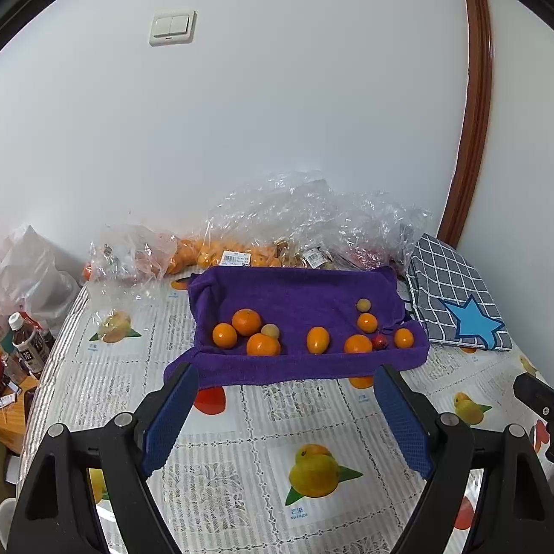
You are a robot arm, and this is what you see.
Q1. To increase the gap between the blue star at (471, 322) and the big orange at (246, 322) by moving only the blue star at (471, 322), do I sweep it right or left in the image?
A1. Right

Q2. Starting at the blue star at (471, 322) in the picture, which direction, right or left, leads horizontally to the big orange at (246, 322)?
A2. Left

